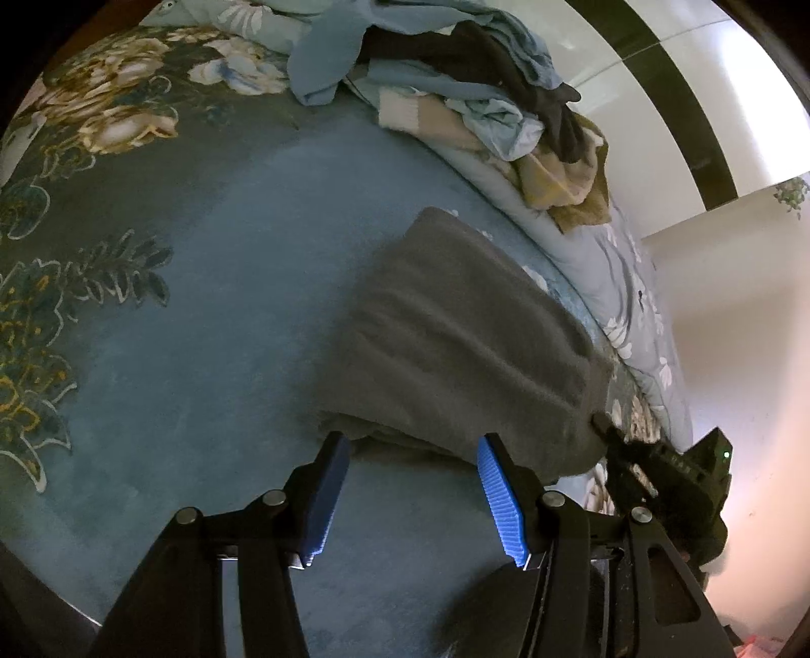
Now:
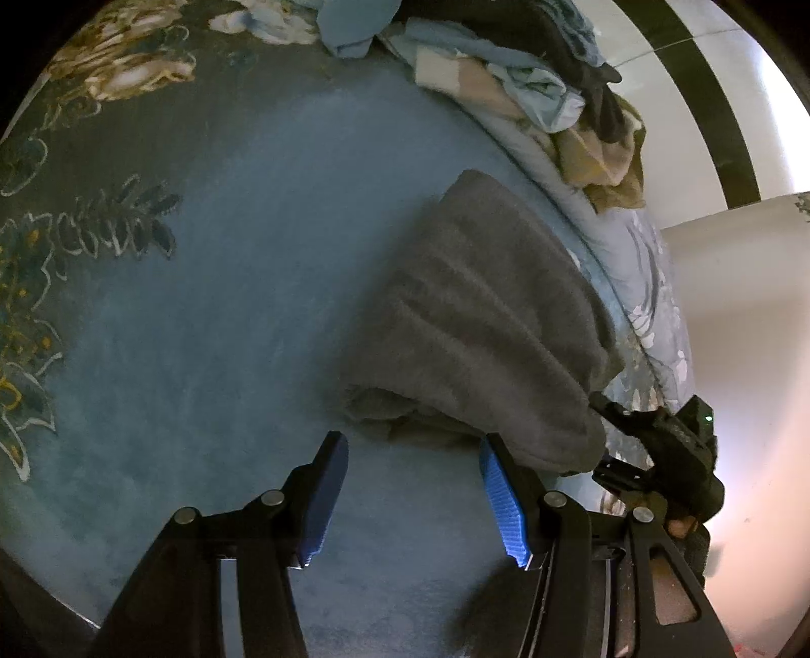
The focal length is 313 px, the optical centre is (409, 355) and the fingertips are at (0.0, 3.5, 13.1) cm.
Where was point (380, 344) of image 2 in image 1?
[345, 372]
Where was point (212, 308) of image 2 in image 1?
[200, 345]
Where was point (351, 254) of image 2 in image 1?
[319, 292]
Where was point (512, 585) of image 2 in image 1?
[493, 592]
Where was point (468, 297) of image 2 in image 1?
[428, 327]
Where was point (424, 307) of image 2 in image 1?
[383, 338]
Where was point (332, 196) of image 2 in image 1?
[302, 241]
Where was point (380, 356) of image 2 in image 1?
[346, 382]
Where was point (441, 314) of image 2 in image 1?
[400, 343]
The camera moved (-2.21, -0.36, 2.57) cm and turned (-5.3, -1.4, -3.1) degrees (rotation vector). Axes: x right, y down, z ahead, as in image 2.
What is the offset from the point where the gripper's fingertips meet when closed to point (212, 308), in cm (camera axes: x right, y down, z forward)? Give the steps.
In image 1: (200, 345)
Lens distortion: too large to triangulate
Estimated depth ≈ 14.3 cm
Right of the camera ≈ -10.7 cm
Down from the camera ≈ -2.5 cm
Offset = (right, down, depth) - fingertips = (-10.7, -2.5, 14.3) - (0.0, 3.5, 13.1) = (-10.7, -6.0, 1.2) cm
Between the fingers? no
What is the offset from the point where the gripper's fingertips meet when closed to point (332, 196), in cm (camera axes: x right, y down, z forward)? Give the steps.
In image 1: (302, 241)
Lens distortion: too large to triangulate
Estimated depth ≈ 19.5 cm
Right of the camera ≈ -5.4 cm
Down from the camera ≈ -11.2 cm
Offset = (right, down, depth) - fingertips = (-5.4, -11.2, 19.5) - (0.0, 3.5, 13.1) = (-5.4, -14.7, 6.4) cm
Between the fingers? no
